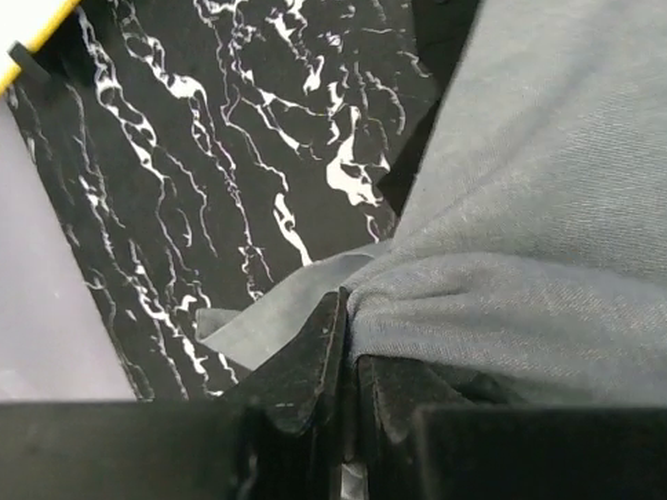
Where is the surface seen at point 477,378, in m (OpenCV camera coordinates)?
(0.028, 0.025, 0.104)

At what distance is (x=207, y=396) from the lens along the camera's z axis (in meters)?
0.401

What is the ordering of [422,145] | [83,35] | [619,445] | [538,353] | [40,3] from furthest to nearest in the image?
[83,35]
[40,3]
[422,145]
[538,353]
[619,445]

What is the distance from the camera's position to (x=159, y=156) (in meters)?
0.391

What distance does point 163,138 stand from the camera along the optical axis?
0.386 m

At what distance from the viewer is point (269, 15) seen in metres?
0.329

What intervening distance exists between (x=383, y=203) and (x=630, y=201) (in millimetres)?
185

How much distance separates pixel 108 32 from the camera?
398mm

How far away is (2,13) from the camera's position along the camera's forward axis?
386mm

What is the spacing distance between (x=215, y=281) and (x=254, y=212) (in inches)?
2.39

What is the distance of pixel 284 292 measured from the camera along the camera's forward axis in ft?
0.988

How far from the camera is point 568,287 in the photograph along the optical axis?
0.109m

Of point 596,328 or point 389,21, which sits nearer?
point 596,328

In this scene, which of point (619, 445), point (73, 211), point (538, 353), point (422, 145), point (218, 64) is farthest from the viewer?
point (73, 211)

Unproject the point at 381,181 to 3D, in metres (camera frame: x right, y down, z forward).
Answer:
(0.027, -0.039, 0.305)

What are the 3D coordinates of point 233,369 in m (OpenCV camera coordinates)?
(-0.070, 0.084, 0.385)

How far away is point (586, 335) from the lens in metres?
0.105

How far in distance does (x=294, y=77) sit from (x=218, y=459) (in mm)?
317

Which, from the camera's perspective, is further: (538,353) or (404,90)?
(404,90)

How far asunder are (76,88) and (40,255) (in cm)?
14.5

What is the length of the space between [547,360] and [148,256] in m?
0.357

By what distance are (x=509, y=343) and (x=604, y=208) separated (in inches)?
1.99

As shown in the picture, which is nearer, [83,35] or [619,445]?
[619,445]
